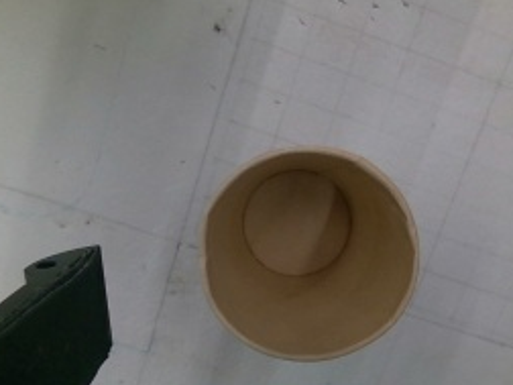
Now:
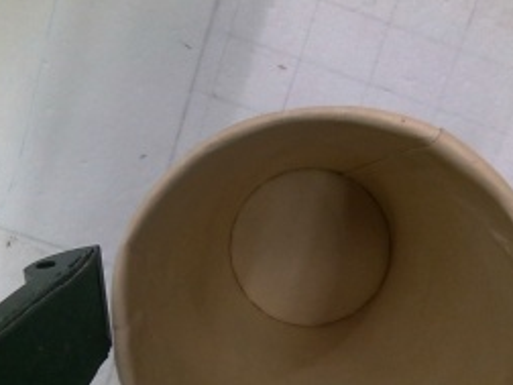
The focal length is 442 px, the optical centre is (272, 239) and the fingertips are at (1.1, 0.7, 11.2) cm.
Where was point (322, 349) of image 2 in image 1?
[304, 287]
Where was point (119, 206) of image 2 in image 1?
[165, 196]
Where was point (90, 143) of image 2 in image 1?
[146, 153]
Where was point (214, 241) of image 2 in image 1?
[236, 217]
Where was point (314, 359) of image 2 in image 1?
[299, 293]
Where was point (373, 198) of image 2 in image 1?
[339, 190]
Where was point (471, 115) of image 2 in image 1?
[403, 134]
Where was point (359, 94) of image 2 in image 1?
[329, 120]
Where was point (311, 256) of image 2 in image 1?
[297, 229]
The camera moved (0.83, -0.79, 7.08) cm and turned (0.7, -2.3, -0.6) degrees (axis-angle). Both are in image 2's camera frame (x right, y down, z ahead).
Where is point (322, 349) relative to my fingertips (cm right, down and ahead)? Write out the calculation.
Match in image 1: (304, 287)
Lens distortion: small
Without the rotation = (304, 287) rotated by (-0.7, 2.3, 0.6) degrees = (321, 293)
Parallax in y = 293 - 349 = -56 px
Pixels from centre = 293 - 239 = 54 px
Depth = (focal length × move down - pixels from centre × move ahead) / parallax = (442 × (-0.79) - 54 × 7.08) / (-56) = (-349.18 - 382.32) / (-56) = -731.5 / (-56) = 13.1 cm
Right of the camera = (x - centre x) × depth / focal length = (322 - 272) × 13.1 / 442 = 1.5 cm
Down from the camera = (y - centre y) × depth / focal length = (349 - 239) × 13.1 / 442 = 3.3 cm
Offset = (right, down, depth) - fingertips = (1.5, 3.3, 13.1) - (1.1, 0.7, 11.2) = (0.4, 2.6, 1.9) cm
Between the fingers? no
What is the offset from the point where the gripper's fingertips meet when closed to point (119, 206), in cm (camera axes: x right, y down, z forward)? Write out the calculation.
Match in image 1: (165, 196)
Lens distortion: small
Without the rotation = (165, 196) rotated by (-0.7, 2.3, 0.6) degrees = (184, 201)
Parallax in x = 184 - 119 = 65 px
Pixels from centre = 184 - 272 = -88 px
Depth = (focal length × move right - pixels from centre × move ahead) / parallax = (442 × 0.83 - (-88) × 7.08) / 65 = (366.86 - (-623.04)) / 65 = 989.9 / 65 = 15.2 cm
Right of the camera = (x - centre x) × depth / focal length = (119 - 272) × 15.2 / 442 = -5.3 cm
Down from the camera = (y - centre y) × depth / focal length = (206 - 239) × 15.2 / 442 = -1.1 cm
Offset = (right, down, depth) - fingertips = (-5.3, -1.1, 15.2) - (1.1, 0.7, 11.2) = (-6.4, -1.8, 4.0) cm
Between the fingers? no
